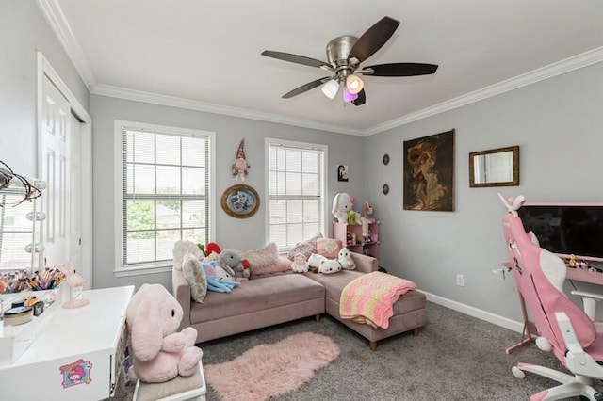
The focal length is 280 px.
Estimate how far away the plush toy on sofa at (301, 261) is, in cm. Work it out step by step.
Edge pixels: (299, 252), (299, 273)
Actual size ≈ 26.7 cm
Apparent size = 273 - 252 = 21 px
Depth = focal length · actual size / apparent size = 280 · 26.7 / 21 = 356.0 cm
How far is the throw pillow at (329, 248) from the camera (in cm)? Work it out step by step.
Edge pixels: (316, 247), (341, 247)
Actual size ≈ 35.6 cm
Apparent size = 341 - 316 = 25 px
Depth = focal length · actual size / apparent size = 280 · 35.6 / 25 = 398.7 cm
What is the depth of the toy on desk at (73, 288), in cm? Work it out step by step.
Edge pixels: (66, 262), (76, 308)
Actual size ≈ 27.1 cm
Apparent size = √((76 - 66)² + (308 - 262)²) = 47 px
Depth = focal length · actual size / apparent size = 280 · 27.1 / 47 = 161.4 cm
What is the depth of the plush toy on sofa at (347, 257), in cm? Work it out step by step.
Edge pixels: (342, 247), (352, 269)
Actual size ≈ 31.6 cm
Apparent size = √((352 - 342)² + (269 - 247)²) = 24 px
Depth = focal length · actual size / apparent size = 280 · 31.6 / 24 = 368.7 cm
